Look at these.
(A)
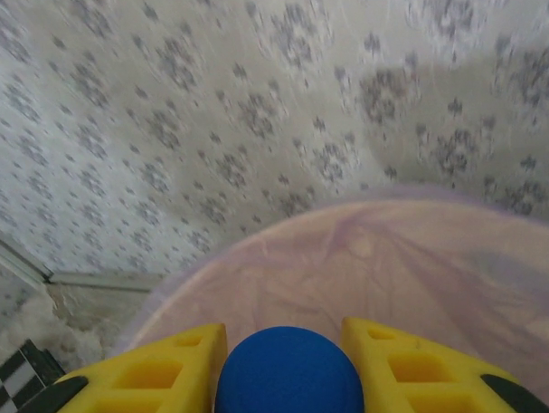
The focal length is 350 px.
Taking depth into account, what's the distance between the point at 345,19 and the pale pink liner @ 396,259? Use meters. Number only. 0.178
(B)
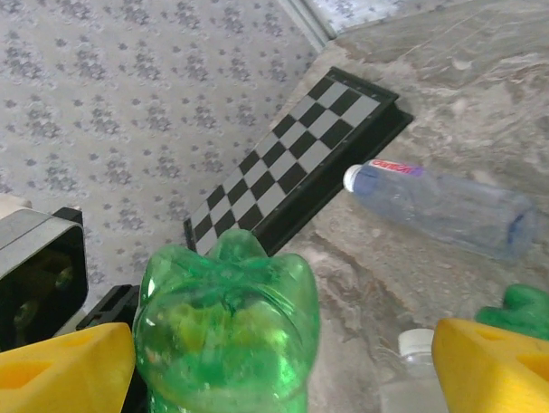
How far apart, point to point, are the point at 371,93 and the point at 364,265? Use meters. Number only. 0.219
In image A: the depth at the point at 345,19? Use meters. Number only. 0.259
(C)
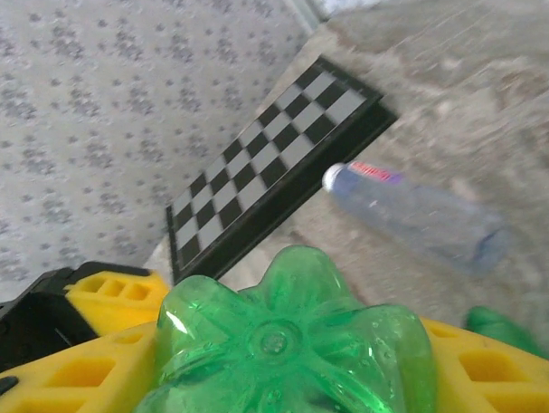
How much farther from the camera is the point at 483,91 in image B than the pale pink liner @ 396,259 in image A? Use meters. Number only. 0.151
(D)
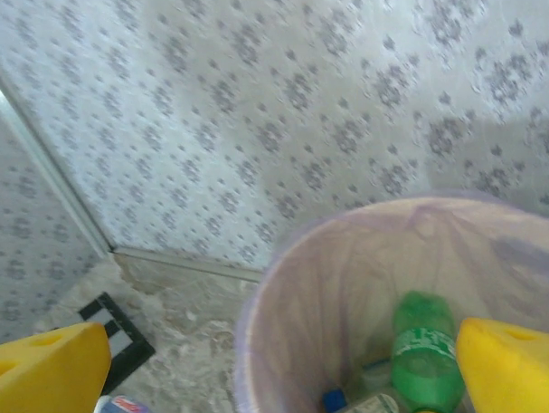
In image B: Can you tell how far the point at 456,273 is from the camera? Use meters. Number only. 0.294
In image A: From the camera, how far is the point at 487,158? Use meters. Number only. 0.309
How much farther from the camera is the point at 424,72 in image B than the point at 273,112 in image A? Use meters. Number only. 0.120
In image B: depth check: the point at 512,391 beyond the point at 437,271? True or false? false
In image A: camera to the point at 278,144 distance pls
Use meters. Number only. 0.363
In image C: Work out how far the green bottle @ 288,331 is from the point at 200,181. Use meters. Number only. 0.524
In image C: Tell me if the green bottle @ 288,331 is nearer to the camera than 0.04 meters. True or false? false
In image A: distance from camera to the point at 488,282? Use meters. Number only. 0.193
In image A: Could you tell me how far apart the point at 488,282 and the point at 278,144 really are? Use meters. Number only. 0.231
